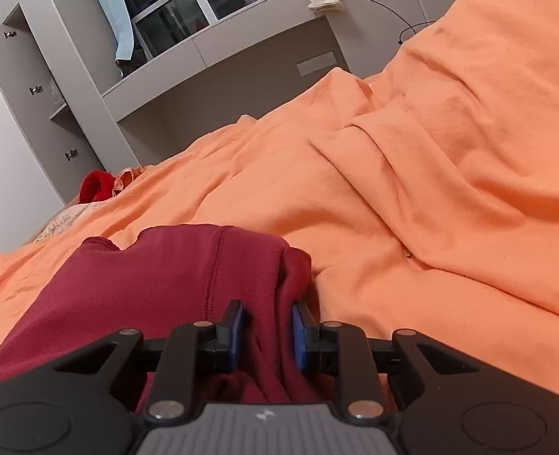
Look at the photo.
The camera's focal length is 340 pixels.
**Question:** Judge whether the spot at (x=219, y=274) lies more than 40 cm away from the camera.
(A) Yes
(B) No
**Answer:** B

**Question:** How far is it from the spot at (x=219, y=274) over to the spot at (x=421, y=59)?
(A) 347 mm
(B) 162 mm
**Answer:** A

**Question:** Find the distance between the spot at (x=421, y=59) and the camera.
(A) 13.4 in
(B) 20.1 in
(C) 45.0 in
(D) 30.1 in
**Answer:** A

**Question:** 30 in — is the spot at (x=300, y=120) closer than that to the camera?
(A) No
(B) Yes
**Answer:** B

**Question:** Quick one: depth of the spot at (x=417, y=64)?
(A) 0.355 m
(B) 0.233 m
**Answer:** A

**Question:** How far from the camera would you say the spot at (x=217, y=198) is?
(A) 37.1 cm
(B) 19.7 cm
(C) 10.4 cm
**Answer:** A

